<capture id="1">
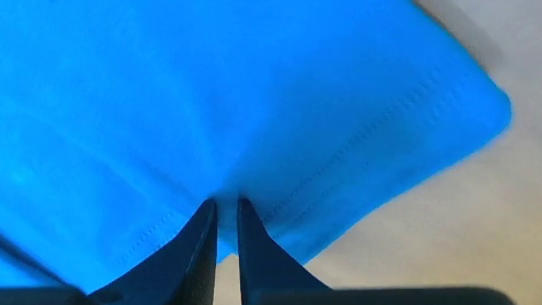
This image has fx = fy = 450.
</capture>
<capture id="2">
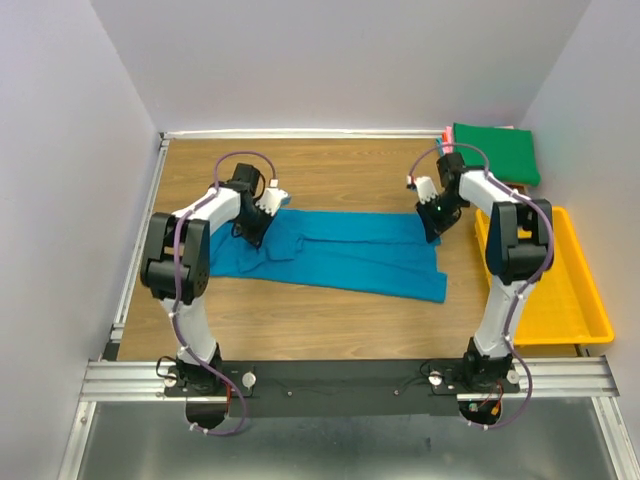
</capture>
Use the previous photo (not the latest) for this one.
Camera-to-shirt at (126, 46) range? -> About 126 mm.
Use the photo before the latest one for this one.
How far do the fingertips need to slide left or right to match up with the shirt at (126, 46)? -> That's 27 mm to the left.
